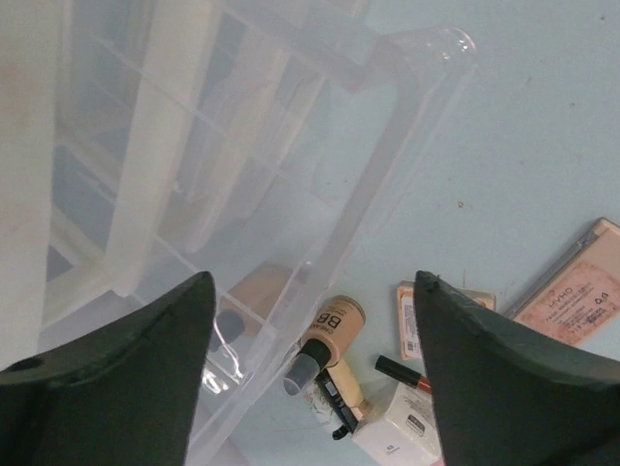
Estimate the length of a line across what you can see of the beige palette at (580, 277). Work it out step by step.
Actual span ≈ 4.5 cm
Opposite edges: (560, 258), (617, 313)
Span in the image = √((617 - 560)² + (313 - 258)²) = 79 px
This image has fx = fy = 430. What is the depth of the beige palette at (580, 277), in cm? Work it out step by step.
Depth = focal length · actual span / span in the image = 430 · 4.5 / 79 = 24.5 cm
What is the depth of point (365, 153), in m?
0.304
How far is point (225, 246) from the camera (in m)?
0.418
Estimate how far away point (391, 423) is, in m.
0.341
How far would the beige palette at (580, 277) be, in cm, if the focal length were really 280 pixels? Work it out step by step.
Depth = focal length · actual span / span in the image = 280 · 4.5 / 79 = 15.9 cm
